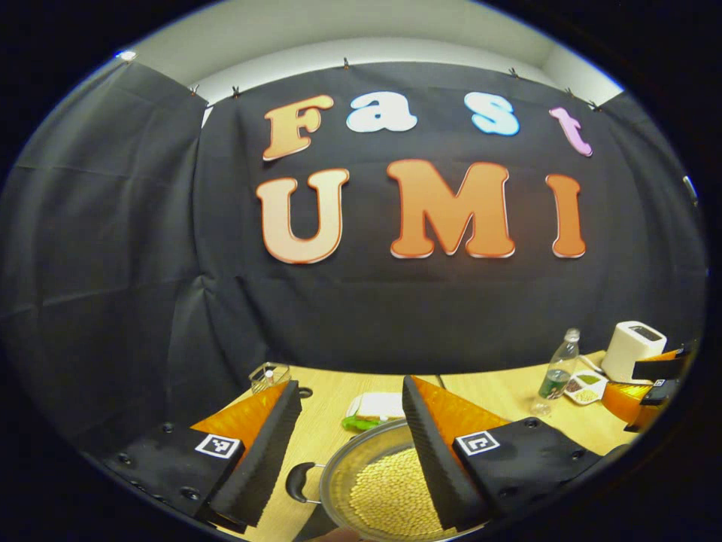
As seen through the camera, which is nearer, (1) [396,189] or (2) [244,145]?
(1) [396,189]

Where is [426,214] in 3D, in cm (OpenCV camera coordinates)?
(16.6, -16.2, 57.2)

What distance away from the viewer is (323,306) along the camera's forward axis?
2.123 feet

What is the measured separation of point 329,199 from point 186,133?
799mm

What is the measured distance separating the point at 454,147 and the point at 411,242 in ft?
1.153

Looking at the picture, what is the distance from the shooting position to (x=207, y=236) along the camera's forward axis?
0.663m

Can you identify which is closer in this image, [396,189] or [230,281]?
[396,189]

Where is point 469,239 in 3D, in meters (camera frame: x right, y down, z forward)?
(0.273, -0.088, 0.549)

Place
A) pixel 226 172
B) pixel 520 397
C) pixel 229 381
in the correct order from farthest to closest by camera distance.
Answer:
pixel 226 172, pixel 229 381, pixel 520 397

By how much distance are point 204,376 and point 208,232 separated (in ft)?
1.748

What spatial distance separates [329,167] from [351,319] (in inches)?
19.63

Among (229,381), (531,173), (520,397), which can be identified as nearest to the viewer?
(520,397)

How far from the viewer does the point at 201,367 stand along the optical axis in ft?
1.788

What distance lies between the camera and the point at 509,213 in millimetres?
527

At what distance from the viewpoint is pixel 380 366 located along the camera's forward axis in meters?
0.643

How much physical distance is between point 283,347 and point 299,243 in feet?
1.276

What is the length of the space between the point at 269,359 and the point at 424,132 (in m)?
0.980

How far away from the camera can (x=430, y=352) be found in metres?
0.601

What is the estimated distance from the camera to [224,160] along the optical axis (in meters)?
0.704

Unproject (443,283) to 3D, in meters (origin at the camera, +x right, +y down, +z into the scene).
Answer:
(0.207, 0.035, 0.572)

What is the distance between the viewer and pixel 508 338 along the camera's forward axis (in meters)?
0.550

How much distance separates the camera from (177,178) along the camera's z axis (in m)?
0.605

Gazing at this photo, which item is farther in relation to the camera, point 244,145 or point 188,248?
point 244,145
